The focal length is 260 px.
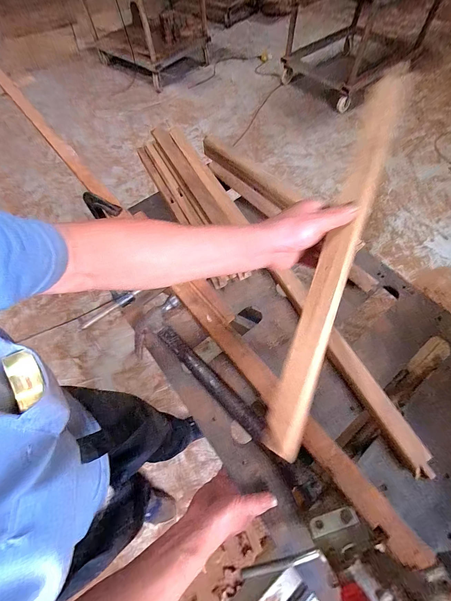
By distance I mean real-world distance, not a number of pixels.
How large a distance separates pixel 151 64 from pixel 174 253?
98.87 inches

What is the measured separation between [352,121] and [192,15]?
52.55 inches

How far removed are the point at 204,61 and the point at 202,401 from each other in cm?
263.9

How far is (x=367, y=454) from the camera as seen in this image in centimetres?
41.5

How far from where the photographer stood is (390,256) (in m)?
1.498

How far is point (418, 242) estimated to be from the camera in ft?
5.094

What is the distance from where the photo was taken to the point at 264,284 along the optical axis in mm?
555

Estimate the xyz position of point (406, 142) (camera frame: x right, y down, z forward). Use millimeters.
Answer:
(1276, -1115, 1817)

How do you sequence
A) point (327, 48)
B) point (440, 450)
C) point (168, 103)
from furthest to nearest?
1. point (168, 103)
2. point (327, 48)
3. point (440, 450)

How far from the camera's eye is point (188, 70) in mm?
2029

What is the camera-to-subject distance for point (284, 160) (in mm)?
1871

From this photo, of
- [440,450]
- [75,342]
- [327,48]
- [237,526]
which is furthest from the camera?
[327,48]

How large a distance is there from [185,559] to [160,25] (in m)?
2.686

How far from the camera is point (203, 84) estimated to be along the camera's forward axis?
207.7cm

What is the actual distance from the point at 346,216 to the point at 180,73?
2519 millimetres

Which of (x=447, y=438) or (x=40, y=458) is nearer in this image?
(x=40, y=458)

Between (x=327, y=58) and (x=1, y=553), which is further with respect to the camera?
(x=327, y=58)

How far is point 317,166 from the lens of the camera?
184.0 cm

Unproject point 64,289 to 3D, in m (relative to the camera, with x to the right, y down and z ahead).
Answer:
(-0.198, -0.013, 0.315)

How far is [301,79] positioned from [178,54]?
0.970m

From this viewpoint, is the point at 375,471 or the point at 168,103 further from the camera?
the point at 168,103

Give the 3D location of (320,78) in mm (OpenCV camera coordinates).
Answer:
(711, -1662, 1925)

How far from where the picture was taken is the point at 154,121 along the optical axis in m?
2.219
